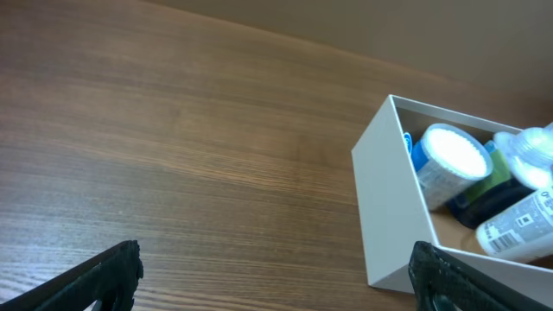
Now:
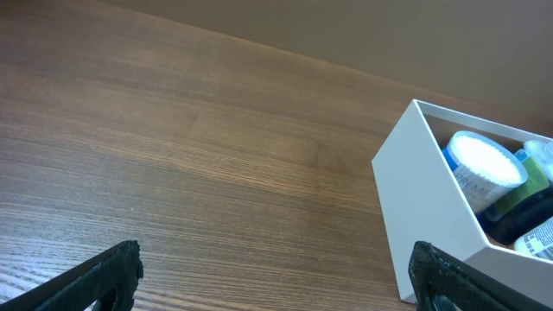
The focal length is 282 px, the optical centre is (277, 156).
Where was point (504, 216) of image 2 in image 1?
[471, 203]
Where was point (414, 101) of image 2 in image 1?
[390, 96]
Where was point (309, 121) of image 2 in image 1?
[292, 111]
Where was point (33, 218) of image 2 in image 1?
[28, 226]
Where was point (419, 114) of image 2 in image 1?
[393, 111]
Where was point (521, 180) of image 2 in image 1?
[486, 172]
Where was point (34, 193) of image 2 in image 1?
[26, 202]
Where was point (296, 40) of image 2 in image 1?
[281, 21]
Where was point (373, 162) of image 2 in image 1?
[353, 152]
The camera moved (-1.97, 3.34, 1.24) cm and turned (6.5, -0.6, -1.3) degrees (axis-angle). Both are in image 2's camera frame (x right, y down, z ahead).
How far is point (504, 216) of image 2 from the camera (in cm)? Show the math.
In image 1: (471, 203)
Lens distortion: small
With the camera's turn undone = (471, 203) rotated by (-6.5, 0.6, 1.3) degrees = (479, 242)
Parallax in y = 242 - 216 = 26 px
Pixels from centre = 242 - 156 = 86 px
Depth = (focal length * move down - pixels from centre * move ahead) / parallax = (282 * 3.34 - 86 * 1.24) / 26 = (941.88 - 106.64) / 26 = 835.24 / 26 = 32.1 cm
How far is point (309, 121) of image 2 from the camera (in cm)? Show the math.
In image 1: (292, 111)
Lens distortion: small
With the camera's turn undone = (292, 111) rotated by (-6.5, 0.6, 1.3) degrees = (295, 144)
Parallax in y = 144 - 121 = 23 px
Pixels from centre = 144 - 156 = -12 px
Depth = (focal length * move down - pixels from centre * move ahead) / parallax = (282 * 3.34 - (-12) * 1.24) / 23 = (941.88 - (-14.88)) / 23 = 956.76 / 23 = 41.6 cm
